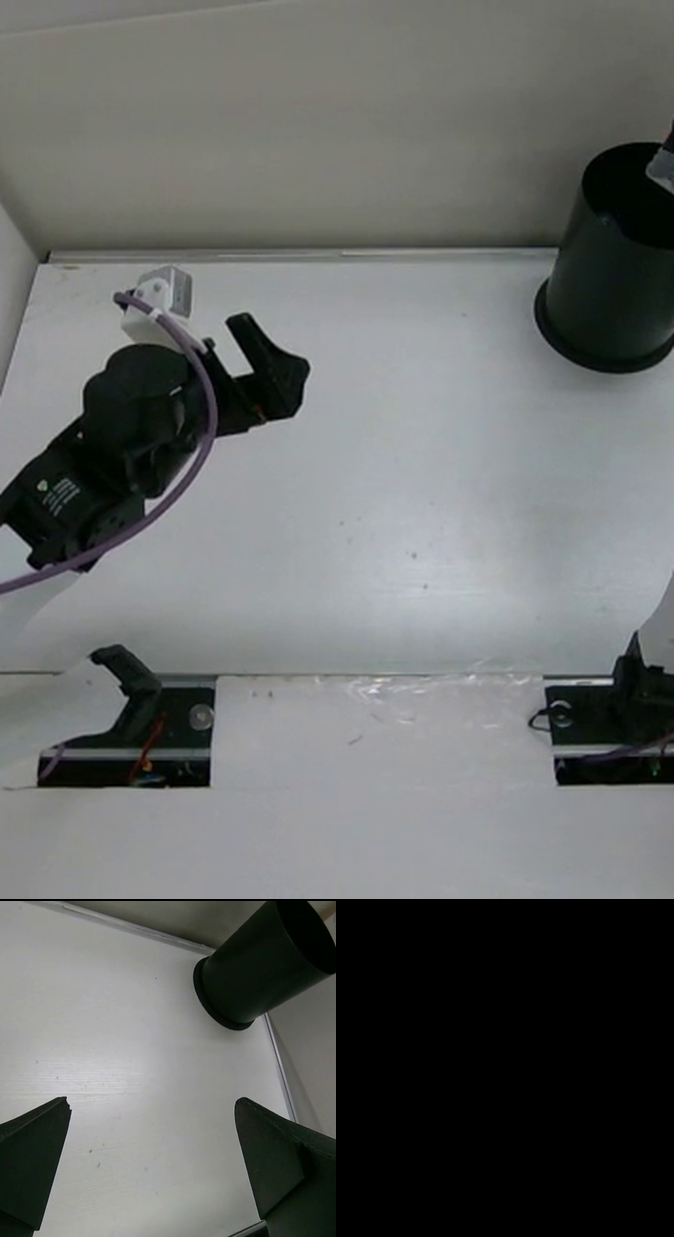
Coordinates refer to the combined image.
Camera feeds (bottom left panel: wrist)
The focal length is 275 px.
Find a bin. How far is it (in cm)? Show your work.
Pixel: (265, 968)
Opposite edges: (240, 927), (286, 1000)
Span in the image = √((286 − 240)² + (1000 − 927)²) = 86 px
Real span ≈ 19.4 cm
Depth = focal length × real span ÷ span in the image = 275 × 19.4 ÷ 86 = 62.0 cm
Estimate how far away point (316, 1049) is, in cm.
80.0
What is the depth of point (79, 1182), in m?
0.43
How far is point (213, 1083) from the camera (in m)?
0.65
